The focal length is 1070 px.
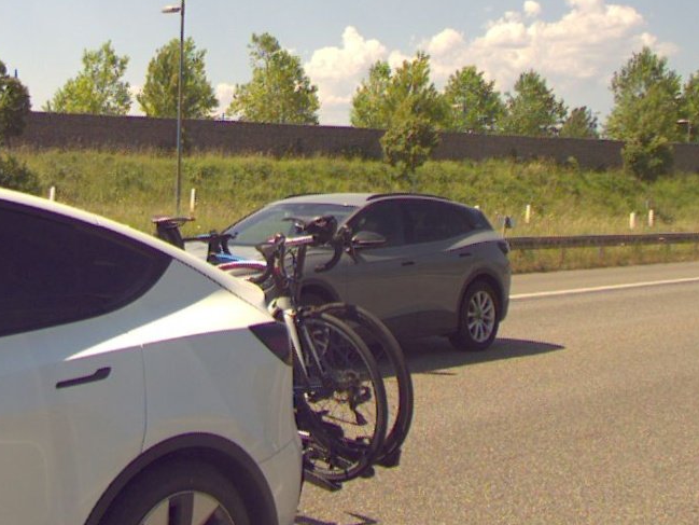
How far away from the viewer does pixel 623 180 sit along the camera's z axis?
69.8 metres

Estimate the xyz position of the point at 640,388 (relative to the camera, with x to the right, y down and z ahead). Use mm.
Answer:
(2250, 949, 9319)

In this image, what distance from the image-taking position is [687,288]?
20.5 metres

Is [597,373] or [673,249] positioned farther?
[673,249]

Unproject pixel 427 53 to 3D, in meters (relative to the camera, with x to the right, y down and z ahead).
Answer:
(4.29, -11.82, 64.21)

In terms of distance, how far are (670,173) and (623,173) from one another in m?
5.51

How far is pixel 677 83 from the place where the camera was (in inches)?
3384

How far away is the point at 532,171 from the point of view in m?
64.8

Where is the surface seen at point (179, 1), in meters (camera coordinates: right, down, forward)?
(-4.80, -7.12, 29.68)

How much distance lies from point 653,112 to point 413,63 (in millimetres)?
14480

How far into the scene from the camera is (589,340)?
12.6 meters

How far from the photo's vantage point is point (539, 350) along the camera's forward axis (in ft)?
37.9

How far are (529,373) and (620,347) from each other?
239 cm

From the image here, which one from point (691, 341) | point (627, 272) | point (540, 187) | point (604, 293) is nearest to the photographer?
point (691, 341)

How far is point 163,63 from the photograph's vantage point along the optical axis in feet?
175

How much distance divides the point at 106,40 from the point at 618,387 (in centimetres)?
7044

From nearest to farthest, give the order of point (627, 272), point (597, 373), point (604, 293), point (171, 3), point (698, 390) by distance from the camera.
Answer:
point (698, 390), point (597, 373), point (604, 293), point (627, 272), point (171, 3)

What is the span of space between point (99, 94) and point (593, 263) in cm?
5367

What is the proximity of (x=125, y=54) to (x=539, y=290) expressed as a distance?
199 feet

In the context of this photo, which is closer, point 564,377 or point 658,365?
point 564,377

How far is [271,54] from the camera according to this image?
210 ft

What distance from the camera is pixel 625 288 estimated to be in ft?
66.5

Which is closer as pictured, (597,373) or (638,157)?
(597,373)
